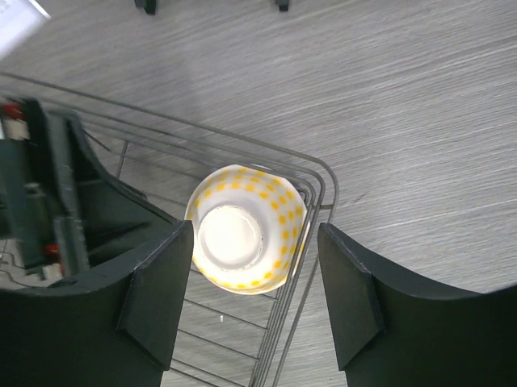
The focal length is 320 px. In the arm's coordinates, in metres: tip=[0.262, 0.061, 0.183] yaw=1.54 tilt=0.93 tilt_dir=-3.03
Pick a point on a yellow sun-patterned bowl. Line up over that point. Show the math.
Yellow sun-patterned bowl: pixel (246, 213)
Spot straight below the gripper: (279, 222)
Gap right in the image ≈ -0.023 m
Gap up in the image ≈ 0.006 m
Image right, in the arm's axes = (cos(yaw), sin(yaw)) = (cos(1.54), sin(1.54)) = (0.031, 1.000)
Image up, in the arm's axes = (-sin(yaw), cos(yaw)) = (-1.000, 0.031)
Move = gap right × image right + gap up × image up = -0.023 × (0.031, 1.000) + 0.006 × (-1.000, 0.031) = (-0.007, -0.023) m
Target = tip + move = (0.262, 0.061) + (-0.007, -0.023) = (0.255, 0.038) m
Length of the move = √((-0.007)² + (-0.023)²) = 0.024 m
Lined up before the move (within 0.02 m)? 0.024 ≥ 0.02, so no
